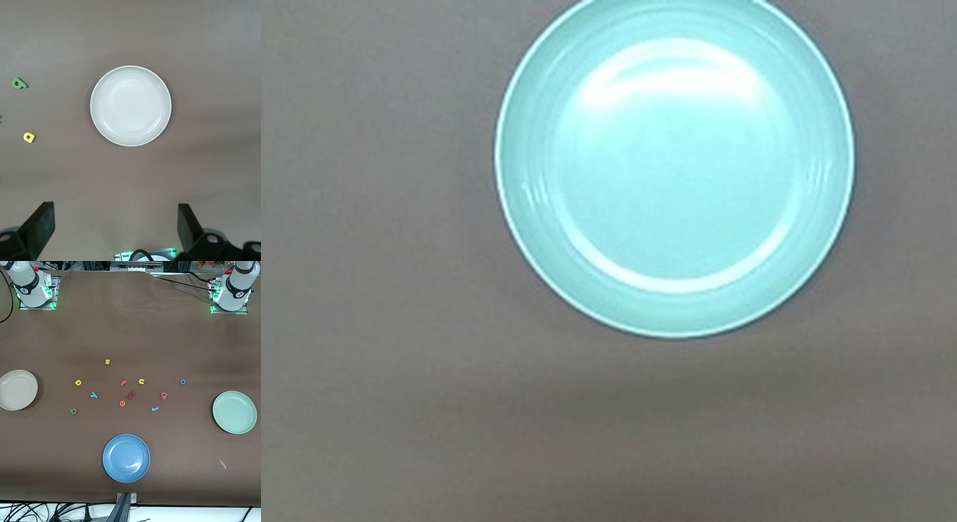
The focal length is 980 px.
What is the depth value of the point at (513, 43)?
Options: 21.0 centimetres | 56.0 centimetres | 34.3 centimetres | 91.6 centimetres
56.0 centimetres

Give me the range from the camera to the green plate at (674, 156).
Options: 37.8 centimetres | 55.2 centimetres
55.2 centimetres

The green plate at (674, 156) and the point at (458, 126): distance?
Options: 12.4 centimetres | 20.3 centimetres
12.4 centimetres

From where this photo was taken, how far away is the point at (458, 126)?
Options: 107.1 centimetres | 56.8 centimetres
56.8 centimetres

depth from camera for the point at (626, 327)
Options: 91.6 centimetres | 54.9 centimetres
54.9 centimetres

From the viewpoint of this shot, is the point at (687, 194) under 100 centimetres away?
Options: No | Yes
Yes

Quick one: depth of the point at (589, 307)?
Options: 32.9 centimetres | 55.0 centimetres
55.0 centimetres

Work out how far the point at (589, 307) is from the point at (266, 448).
Options: 21.8 centimetres | 14.4 centimetres
21.8 centimetres

